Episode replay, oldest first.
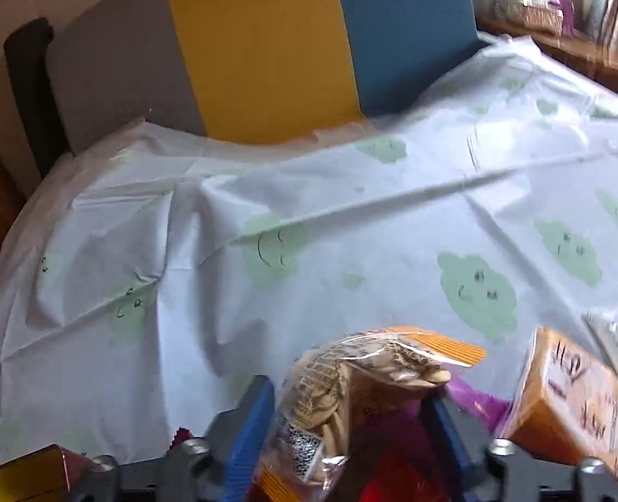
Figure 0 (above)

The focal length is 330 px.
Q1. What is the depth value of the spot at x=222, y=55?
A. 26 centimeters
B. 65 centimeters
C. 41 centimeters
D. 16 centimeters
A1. B.

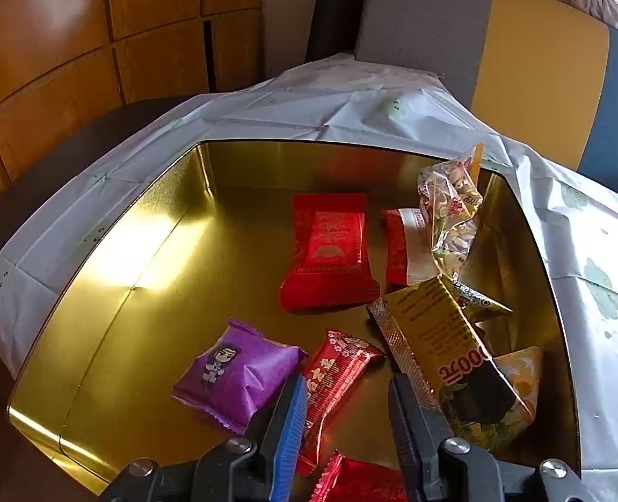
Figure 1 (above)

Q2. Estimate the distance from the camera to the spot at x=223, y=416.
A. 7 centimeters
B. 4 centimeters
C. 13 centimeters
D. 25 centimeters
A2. C.

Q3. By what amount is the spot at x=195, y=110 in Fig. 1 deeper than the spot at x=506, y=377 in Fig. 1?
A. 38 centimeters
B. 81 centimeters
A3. A.

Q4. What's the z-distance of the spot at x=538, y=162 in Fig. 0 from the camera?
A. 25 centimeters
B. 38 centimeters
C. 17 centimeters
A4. A.

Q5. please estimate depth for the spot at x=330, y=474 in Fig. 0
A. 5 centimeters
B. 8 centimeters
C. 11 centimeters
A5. B.

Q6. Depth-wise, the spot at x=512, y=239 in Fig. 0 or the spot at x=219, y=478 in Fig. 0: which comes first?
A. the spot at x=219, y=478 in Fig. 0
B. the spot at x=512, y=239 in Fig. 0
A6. A.

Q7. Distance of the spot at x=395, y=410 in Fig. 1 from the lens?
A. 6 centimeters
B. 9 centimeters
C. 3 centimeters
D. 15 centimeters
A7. B.

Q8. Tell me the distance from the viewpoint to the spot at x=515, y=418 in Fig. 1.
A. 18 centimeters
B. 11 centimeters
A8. B.

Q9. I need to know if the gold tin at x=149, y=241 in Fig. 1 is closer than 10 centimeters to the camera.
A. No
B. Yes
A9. A.

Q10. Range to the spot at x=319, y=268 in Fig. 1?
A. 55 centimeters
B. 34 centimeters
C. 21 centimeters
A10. C.

